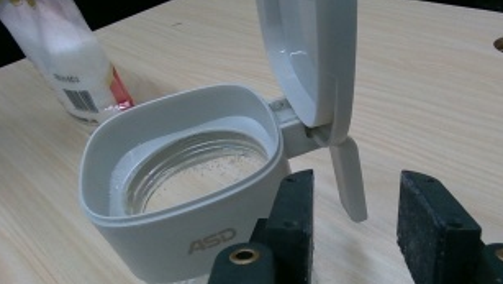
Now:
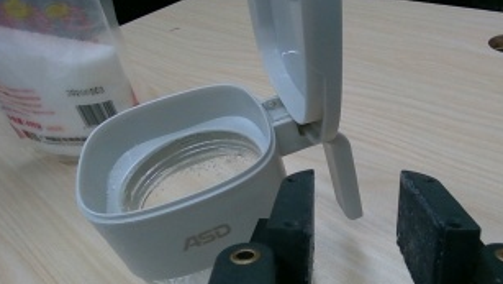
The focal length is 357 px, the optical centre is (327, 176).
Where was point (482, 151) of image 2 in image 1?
[487, 154]
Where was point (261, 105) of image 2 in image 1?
[268, 106]
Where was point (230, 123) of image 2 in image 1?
[234, 123]
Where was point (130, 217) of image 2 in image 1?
[134, 220]
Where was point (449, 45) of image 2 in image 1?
[454, 45]
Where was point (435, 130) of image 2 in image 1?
[439, 132]
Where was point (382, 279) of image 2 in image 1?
[386, 283]
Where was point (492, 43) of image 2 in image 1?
[497, 45]
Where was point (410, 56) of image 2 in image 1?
[414, 56]
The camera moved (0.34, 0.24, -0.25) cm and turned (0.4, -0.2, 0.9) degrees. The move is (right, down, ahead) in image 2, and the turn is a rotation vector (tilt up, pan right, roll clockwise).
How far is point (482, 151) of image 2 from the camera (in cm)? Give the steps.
Match in image 1: (487, 154)
Lens distortion: small
Without the rotation = (487, 154) rotated by (-0.4, 0.2, -0.9) degrees = (488, 154)
Disparity in x = 488 - 482 = 6 px, too small to triangulate
Depth by eye ~ 26.8 cm
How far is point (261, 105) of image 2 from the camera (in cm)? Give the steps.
Match in image 1: (268, 106)
Lens distortion: small
Without the rotation = (268, 106) rotated by (-0.4, 0.2, -0.9) degrees = (268, 110)
Disparity in x = 268 - 261 = 7 px, too small to triangulate
Depth by eye ~ 15.0 cm
